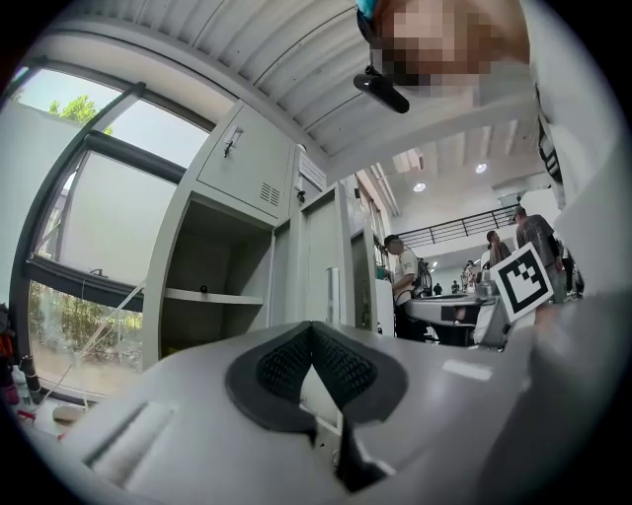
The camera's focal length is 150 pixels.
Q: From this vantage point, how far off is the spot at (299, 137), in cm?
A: Roughly 142.0 cm from the viewpoint.
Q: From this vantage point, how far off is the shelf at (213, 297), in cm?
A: It's roughly 29.7 cm from the lens.
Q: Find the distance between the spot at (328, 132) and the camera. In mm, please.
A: Roughly 1523 mm.
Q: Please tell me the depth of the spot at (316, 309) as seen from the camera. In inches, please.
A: Approximately 9.7 in.
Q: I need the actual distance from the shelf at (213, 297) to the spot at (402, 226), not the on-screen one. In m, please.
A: It's about 6.863 m.
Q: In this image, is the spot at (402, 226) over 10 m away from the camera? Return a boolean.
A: false
